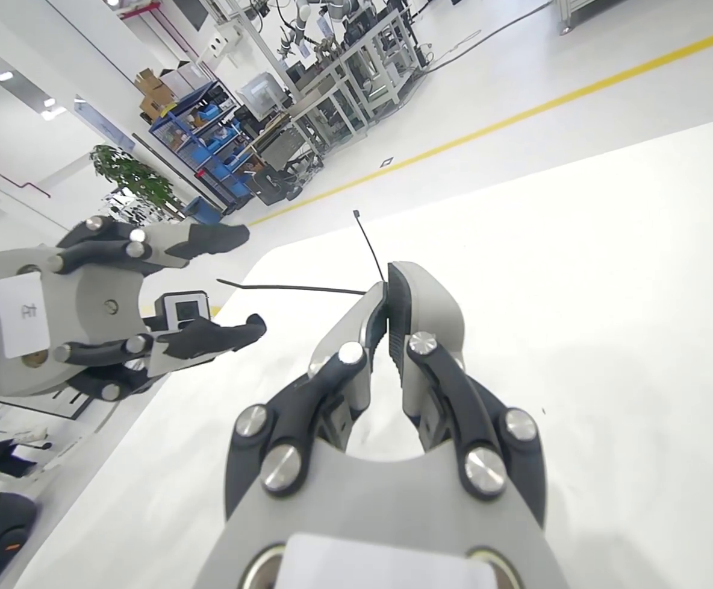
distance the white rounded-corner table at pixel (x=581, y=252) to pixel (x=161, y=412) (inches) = 22.6
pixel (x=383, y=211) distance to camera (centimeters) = 186.5
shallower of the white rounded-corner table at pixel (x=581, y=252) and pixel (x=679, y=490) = pixel (x=679, y=490)
